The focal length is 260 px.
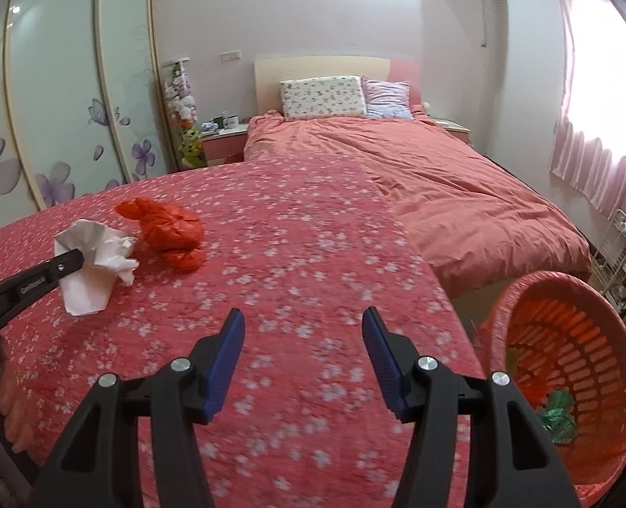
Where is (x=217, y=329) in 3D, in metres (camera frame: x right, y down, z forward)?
(-0.069, 0.055, 0.178)

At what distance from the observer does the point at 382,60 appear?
71.22 inches

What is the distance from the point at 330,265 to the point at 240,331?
14.0cm

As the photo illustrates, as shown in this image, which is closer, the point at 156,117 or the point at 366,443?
the point at 366,443

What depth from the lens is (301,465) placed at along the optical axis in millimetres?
105

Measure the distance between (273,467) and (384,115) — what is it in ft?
7.429

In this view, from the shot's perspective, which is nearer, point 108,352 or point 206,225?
point 108,352

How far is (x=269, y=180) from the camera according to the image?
381 mm

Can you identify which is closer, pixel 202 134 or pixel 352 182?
pixel 352 182

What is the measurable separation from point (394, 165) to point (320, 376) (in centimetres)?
115.1

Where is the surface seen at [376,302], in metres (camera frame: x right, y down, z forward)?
(0.050, 0.038, 0.200)

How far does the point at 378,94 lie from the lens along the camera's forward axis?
1.891 m

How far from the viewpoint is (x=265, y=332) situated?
0.178 meters

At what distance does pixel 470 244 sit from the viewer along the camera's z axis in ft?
2.056

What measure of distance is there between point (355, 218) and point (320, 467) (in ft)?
0.806

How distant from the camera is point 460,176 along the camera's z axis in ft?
3.379

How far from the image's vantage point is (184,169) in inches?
85.24
